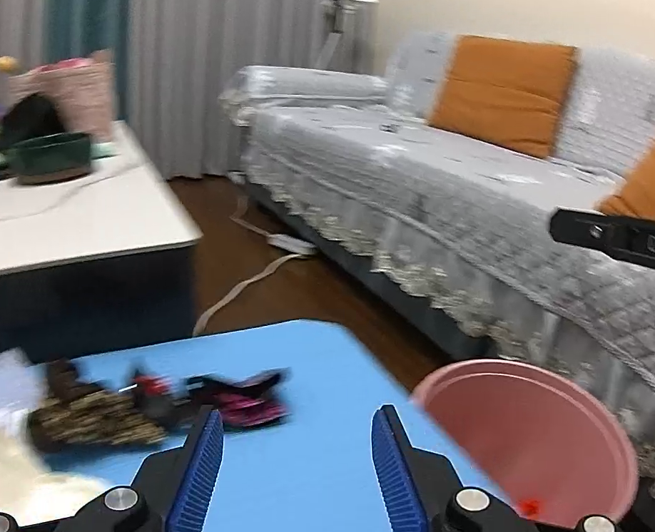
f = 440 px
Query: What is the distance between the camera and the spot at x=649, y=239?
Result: about 0.136 meters
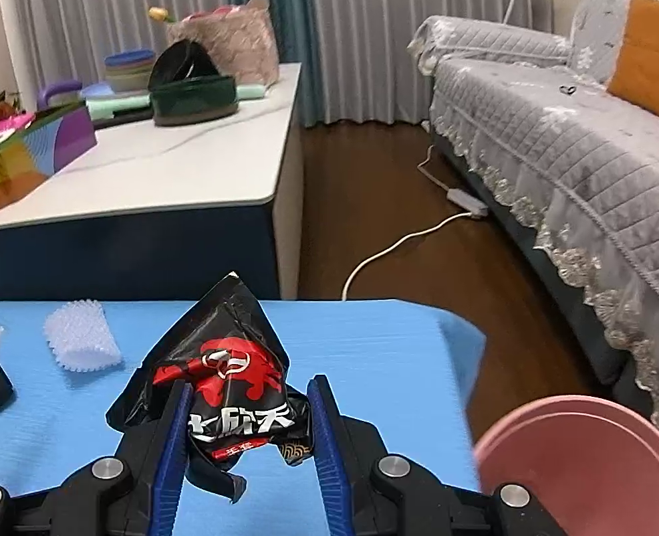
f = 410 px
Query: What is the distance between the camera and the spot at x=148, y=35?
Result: about 1.751 meters
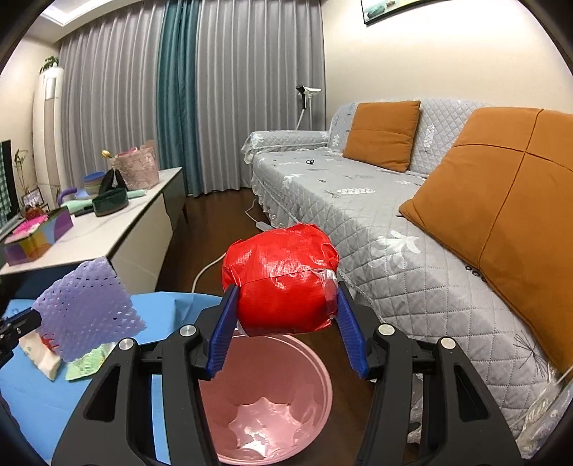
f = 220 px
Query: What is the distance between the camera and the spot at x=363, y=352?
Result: about 0.066 meters
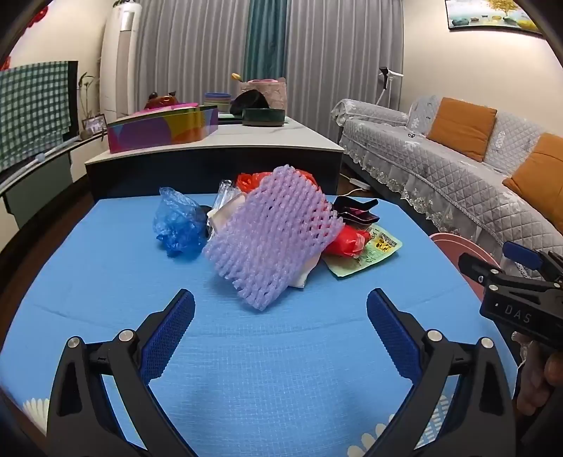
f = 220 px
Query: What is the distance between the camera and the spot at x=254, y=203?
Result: about 0.219 meters
